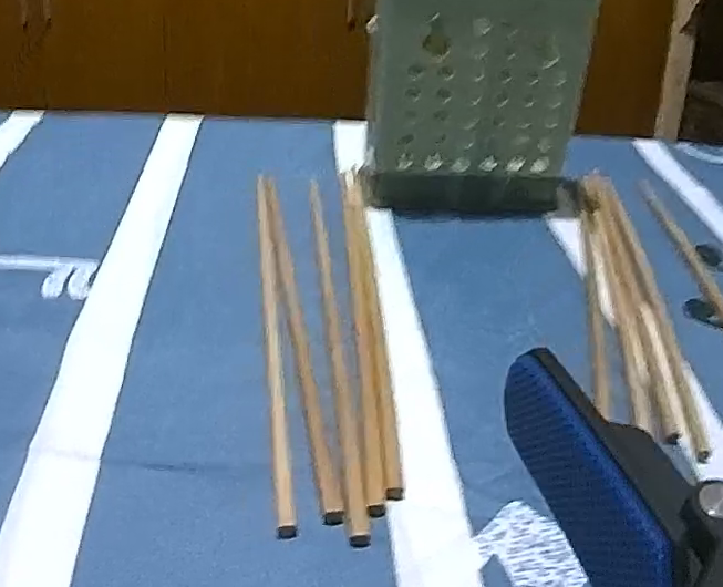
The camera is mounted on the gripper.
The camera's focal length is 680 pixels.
what depth is point (113, 263) at
I need it in cm.
34.1 cm
Can you estimate how far point (246, 175) is from point (611, 584), in cm?
39.0 cm
Work out which of point (714, 79) and point (444, 297) is closer to the camera.
point (444, 297)
